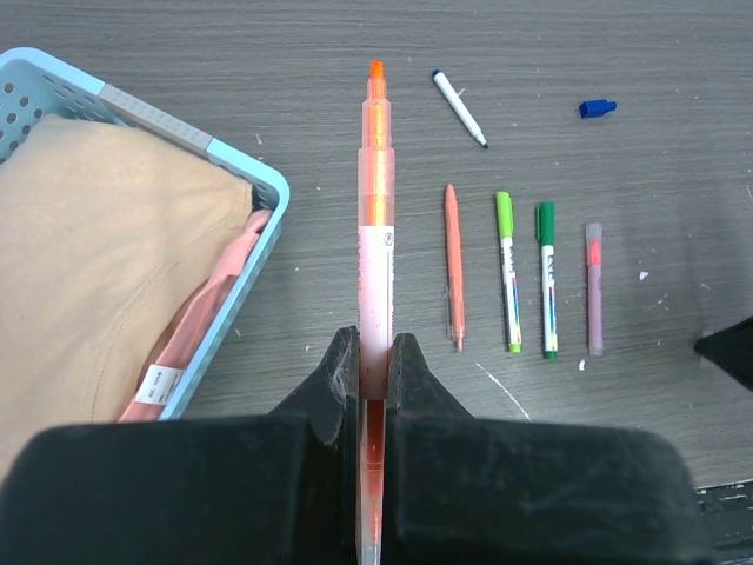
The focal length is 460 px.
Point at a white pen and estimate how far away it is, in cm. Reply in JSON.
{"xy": [438, 75], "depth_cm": 42.3}
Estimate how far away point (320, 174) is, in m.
0.399
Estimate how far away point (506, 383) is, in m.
0.390
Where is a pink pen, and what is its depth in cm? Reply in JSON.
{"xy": [594, 228], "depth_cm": 41.7}
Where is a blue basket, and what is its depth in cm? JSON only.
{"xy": [40, 85], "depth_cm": 31.5}
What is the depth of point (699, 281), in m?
0.431
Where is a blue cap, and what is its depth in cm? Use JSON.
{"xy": [592, 108], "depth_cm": 43.5}
